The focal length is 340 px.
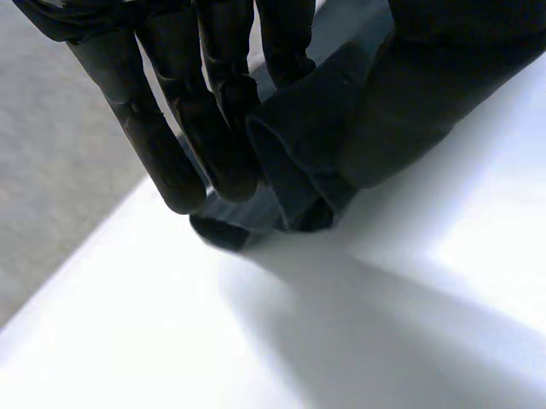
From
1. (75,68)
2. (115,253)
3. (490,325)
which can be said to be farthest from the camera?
(75,68)

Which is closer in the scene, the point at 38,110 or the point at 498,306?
the point at 498,306

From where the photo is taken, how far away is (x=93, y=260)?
0.495 metres

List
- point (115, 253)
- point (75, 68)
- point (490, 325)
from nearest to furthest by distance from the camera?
point (490, 325) → point (115, 253) → point (75, 68)

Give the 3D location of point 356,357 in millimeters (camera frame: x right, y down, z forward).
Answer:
(54, 98, 217)

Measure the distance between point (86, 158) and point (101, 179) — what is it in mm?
43

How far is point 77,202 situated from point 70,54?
0.248 meters

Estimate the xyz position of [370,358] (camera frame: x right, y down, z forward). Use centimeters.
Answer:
(6.2, 9.7, 21.3)

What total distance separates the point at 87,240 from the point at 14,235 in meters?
0.111

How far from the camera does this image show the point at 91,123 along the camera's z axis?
581 millimetres

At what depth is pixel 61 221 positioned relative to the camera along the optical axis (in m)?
0.585

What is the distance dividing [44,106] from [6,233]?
218 millimetres

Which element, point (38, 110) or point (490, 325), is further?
point (38, 110)

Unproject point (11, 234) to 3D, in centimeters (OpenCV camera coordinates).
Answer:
(-43.4, 4.5, 54.9)

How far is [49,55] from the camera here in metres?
0.531

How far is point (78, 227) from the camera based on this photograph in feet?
1.972

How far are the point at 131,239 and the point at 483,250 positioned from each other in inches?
16.04

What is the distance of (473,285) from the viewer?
21.7cm

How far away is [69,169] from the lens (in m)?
0.576

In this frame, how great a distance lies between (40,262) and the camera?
579 millimetres

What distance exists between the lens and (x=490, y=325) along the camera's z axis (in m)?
0.199

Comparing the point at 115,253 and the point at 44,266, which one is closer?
the point at 115,253

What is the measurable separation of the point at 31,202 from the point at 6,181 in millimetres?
48
